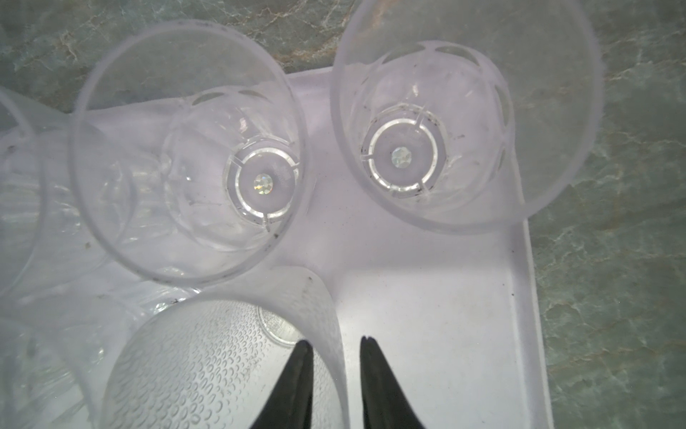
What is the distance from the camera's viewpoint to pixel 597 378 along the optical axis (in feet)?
0.532

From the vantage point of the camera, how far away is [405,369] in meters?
0.166

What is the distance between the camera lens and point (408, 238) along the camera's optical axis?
0.542 feet

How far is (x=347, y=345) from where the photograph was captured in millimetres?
168

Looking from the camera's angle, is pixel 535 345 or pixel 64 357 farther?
pixel 64 357

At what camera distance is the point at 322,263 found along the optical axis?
0.553ft

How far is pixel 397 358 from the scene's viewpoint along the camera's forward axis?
6.53 inches

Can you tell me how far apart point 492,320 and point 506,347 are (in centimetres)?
1.9

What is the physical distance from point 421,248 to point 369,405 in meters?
0.111

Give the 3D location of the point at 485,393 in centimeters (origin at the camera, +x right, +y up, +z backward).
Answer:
(10.1, -11.4, -16.2)

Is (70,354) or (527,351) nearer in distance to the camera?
(527,351)

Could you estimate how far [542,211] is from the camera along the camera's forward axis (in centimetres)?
16.3

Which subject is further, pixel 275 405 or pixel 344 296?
pixel 344 296

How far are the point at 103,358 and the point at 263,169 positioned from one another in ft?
0.578

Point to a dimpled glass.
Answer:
(207, 364)

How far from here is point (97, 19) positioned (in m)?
0.179

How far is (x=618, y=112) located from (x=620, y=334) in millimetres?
139

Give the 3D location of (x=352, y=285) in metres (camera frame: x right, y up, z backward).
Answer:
(0.011, -0.048, -0.167)
